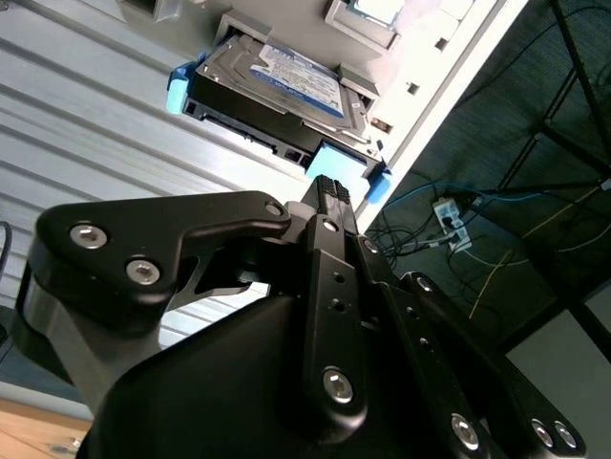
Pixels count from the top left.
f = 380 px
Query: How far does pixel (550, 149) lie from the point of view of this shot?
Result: around 119.1 cm
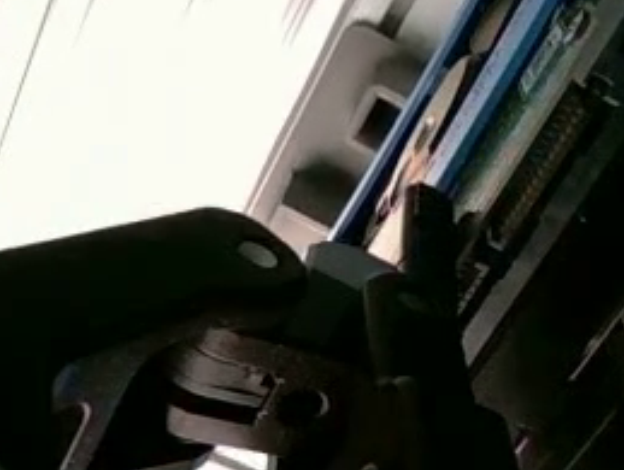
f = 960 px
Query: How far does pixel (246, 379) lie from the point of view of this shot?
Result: around 10.8 cm
